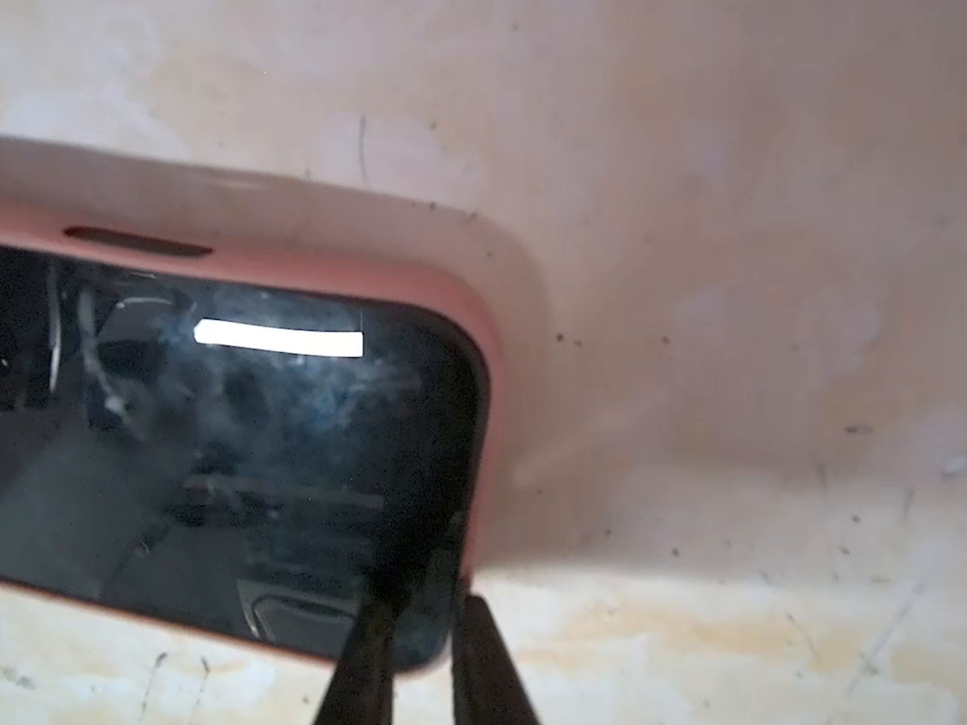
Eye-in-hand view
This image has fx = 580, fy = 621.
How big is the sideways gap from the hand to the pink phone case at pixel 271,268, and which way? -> 2 cm to the left.
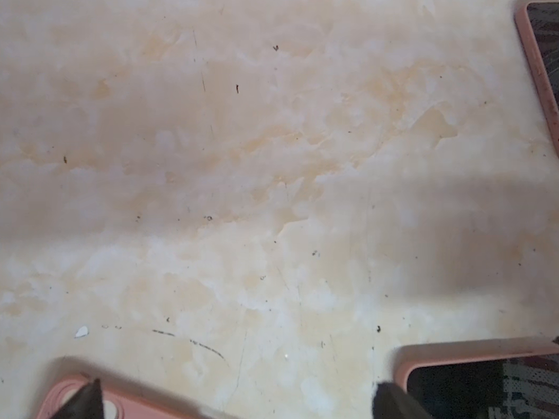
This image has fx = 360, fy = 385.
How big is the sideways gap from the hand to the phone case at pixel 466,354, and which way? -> 16 cm to the right.
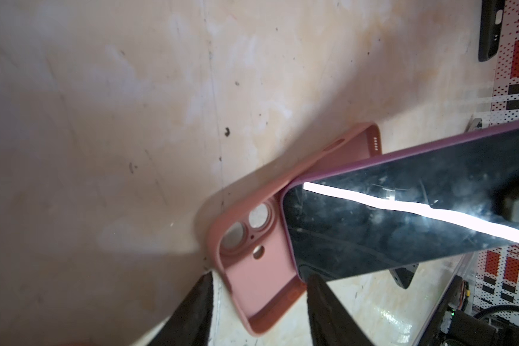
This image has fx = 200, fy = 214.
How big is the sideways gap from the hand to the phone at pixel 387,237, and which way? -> 8 cm to the right.
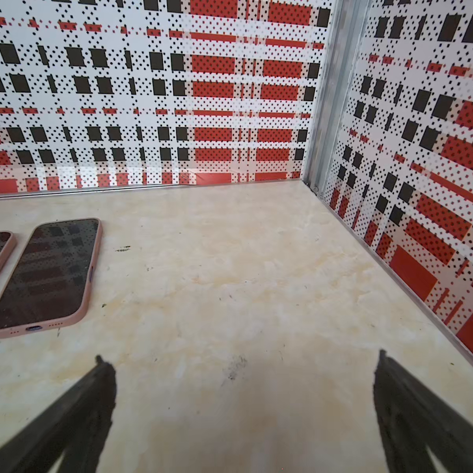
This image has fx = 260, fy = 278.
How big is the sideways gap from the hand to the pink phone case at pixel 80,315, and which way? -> 14 cm to the left.
